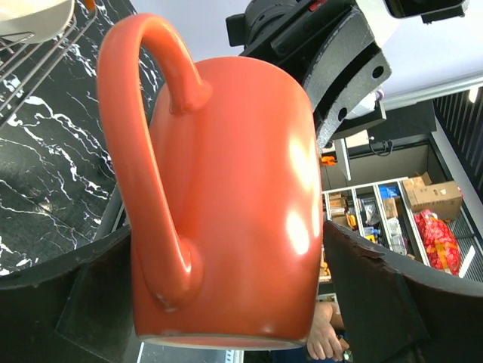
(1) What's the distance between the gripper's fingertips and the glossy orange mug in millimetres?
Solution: 59
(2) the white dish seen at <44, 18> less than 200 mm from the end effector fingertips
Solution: no
